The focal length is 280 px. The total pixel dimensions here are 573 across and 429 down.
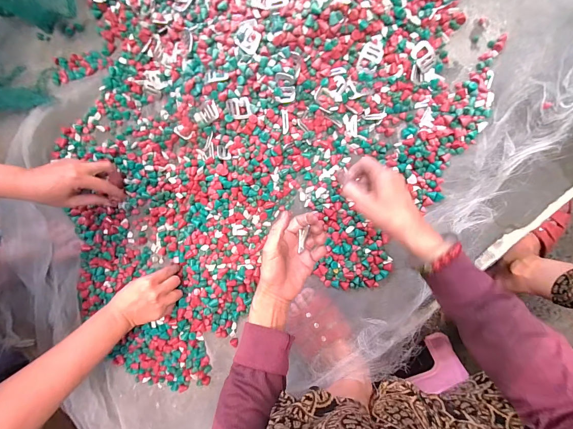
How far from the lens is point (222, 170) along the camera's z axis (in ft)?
1.679

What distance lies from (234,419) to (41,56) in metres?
0.780

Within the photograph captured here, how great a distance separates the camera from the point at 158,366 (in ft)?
1.811

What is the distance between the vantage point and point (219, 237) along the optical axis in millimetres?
513

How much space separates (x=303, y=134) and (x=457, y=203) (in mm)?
280

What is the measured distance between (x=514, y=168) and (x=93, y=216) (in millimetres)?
743

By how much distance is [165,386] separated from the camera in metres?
0.561

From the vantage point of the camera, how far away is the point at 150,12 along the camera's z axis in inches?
20.04

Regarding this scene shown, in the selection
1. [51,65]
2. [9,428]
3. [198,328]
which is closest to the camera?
[9,428]

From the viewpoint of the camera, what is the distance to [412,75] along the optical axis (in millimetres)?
466

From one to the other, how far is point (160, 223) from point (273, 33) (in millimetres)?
392

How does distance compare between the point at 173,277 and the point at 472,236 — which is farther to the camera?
the point at 173,277

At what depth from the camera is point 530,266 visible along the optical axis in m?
0.487

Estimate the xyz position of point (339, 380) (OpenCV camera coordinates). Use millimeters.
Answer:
(75, 237, 403)

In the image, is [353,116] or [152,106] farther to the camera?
[152,106]

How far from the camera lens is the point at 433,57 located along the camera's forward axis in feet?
1.524

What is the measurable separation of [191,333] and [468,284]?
1.516ft

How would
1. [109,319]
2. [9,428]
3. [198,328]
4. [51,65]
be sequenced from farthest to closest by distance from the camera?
[51,65] > [198,328] > [109,319] > [9,428]

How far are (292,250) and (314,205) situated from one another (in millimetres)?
124

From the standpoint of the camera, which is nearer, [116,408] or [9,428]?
[9,428]

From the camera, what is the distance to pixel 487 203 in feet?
1.433

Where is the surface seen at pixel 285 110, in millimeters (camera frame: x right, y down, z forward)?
(-1, -178, 481)

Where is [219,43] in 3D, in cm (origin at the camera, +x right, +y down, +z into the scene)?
(-11.4, -29.1, 48.2)
